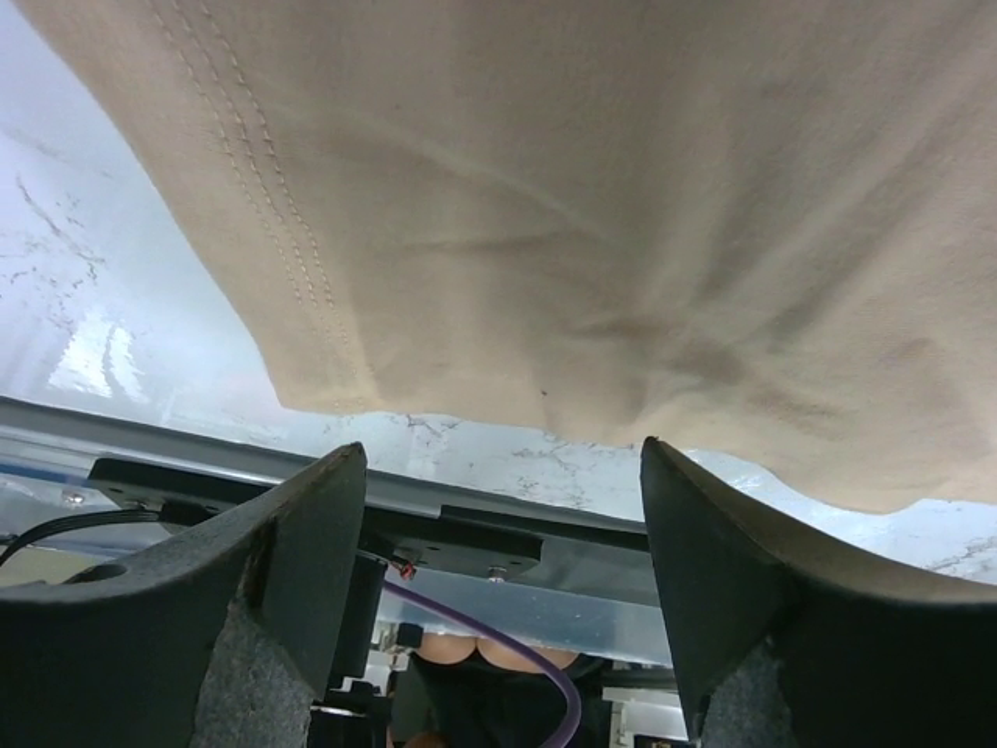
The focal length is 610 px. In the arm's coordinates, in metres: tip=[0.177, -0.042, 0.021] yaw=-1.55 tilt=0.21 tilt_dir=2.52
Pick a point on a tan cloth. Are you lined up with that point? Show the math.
Tan cloth: at (697, 225)
Going straight down, the gripper lands at: (508, 399)
Offset right in the image ≈ 0.029 m
Offset up in the image ≈ 0.069 m
Image right, in the arm's axes = (cos(yaw), sin(yaw)) = (cos(-1.55), sin(-1.55)) = (0.021, -1.000)
Image up, in the arm's axes = (-sin(yaw), cos(yaw)) = (1.000, 0.021)
Move = offset right · image right + offset up · image up = 0.029 · (0.021, -1.000) + 0.069 · (1.000, 0.021) = (0.070, -0.028) m
New position = tip + move = (0.177, -0.042) + (0.070, -0.028) = (0.247, -0.070) m
Distance to move = √(0.070² + (-0.028)²) = 0.075 m
Lined up (within 0.02 m)? 0.075 ≥ 0.02, so no
